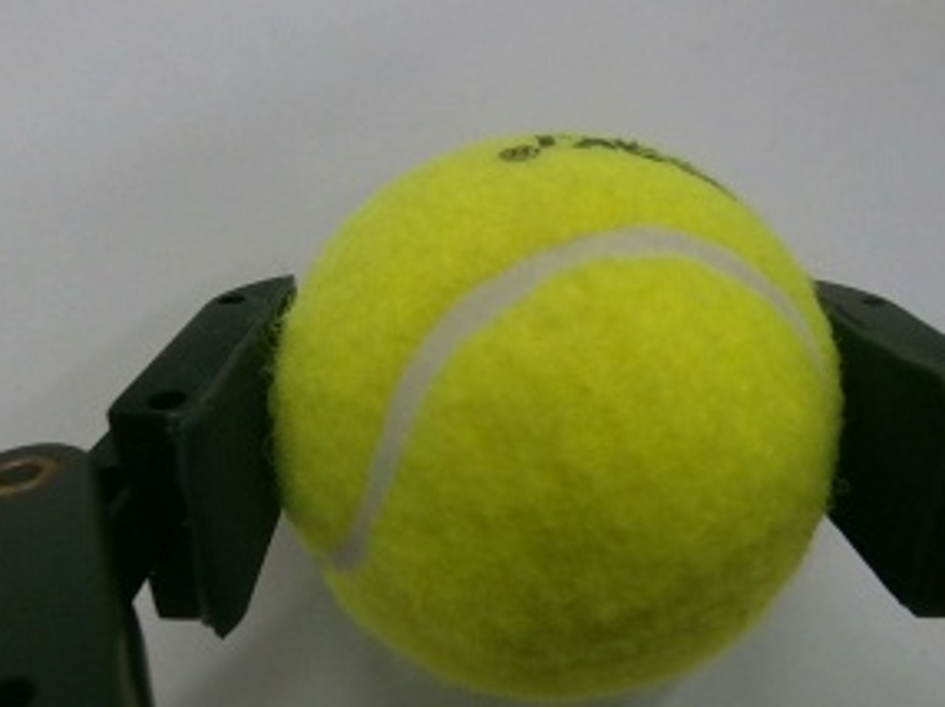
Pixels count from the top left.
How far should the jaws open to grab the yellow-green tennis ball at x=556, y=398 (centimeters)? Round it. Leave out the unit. 6
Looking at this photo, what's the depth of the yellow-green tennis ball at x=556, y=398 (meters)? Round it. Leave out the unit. 0.07
